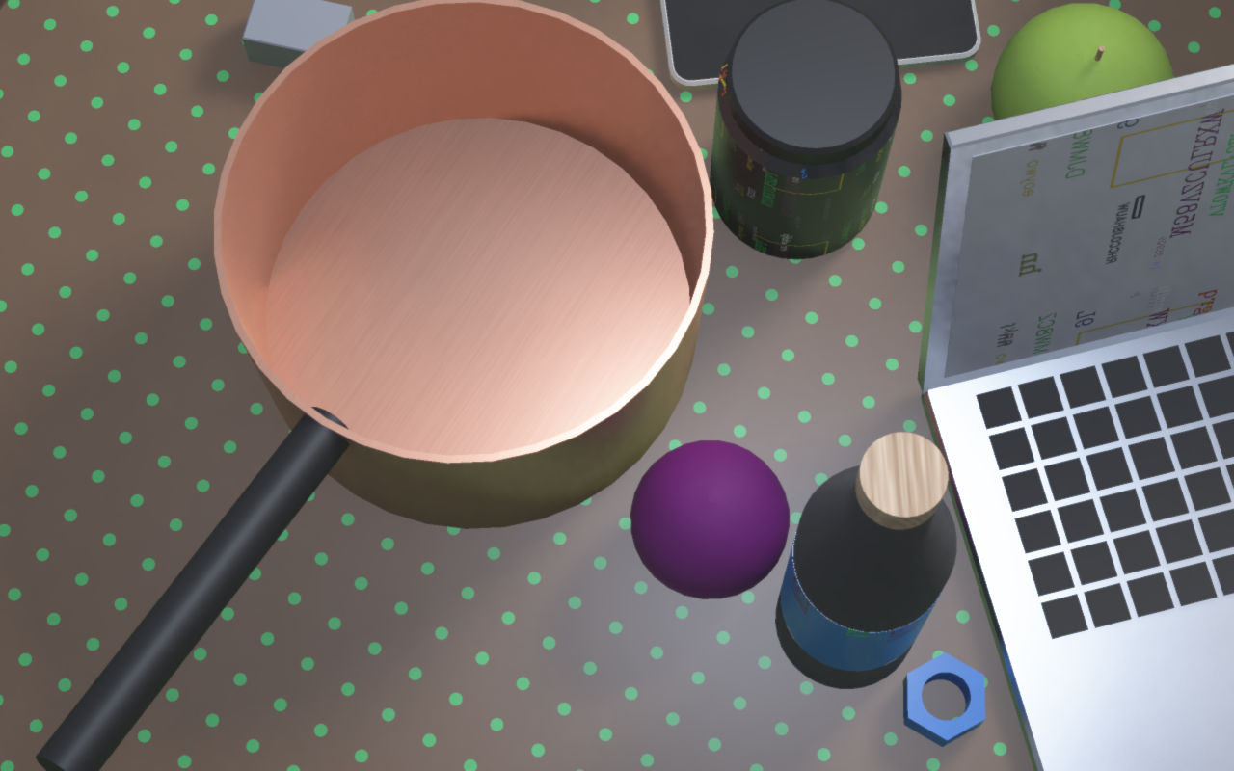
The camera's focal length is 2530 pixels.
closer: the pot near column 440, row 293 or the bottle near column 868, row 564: bottle
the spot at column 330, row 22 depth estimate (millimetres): 1134
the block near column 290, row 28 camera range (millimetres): 1133
